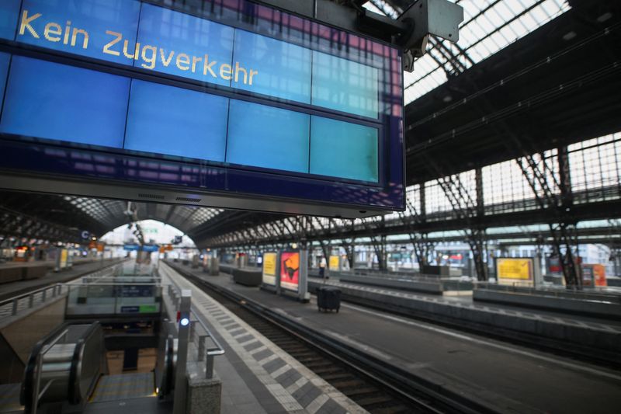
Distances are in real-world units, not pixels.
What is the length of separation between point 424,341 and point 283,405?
761 cm

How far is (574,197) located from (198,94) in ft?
100

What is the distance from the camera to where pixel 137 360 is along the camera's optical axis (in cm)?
1945

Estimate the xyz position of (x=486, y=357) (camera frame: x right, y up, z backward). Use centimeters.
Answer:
(545, -467, -1115)

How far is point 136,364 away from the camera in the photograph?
741 inches

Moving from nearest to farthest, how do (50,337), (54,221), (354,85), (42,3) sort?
(42,3), (354,85), (50,337), (54,221)

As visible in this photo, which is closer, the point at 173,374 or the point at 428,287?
the point at 173,374

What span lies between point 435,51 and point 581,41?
7.94 meters

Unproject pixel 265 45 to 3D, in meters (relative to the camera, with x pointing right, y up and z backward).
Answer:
(-0.56, 1.99, -4.43)

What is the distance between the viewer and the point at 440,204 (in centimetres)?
4322

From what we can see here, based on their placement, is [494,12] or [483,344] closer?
[483,344]

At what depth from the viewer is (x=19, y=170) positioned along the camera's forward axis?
3.25 meters

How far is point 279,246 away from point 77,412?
2664 inches

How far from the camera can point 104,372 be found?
41.8ft

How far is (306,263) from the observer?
2341 cm

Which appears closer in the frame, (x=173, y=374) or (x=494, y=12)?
(x=173, y=374)

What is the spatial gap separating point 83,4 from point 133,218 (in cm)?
4971

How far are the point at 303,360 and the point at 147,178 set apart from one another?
9470mm

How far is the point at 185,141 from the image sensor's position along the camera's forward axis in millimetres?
3863

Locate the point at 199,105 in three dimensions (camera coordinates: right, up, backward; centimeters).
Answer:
(-123, 113, -399)

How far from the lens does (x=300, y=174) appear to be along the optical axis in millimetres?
4309

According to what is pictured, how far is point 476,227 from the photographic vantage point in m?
33.2

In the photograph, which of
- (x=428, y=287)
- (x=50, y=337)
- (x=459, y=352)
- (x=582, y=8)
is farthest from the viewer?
(x=428, y=287)
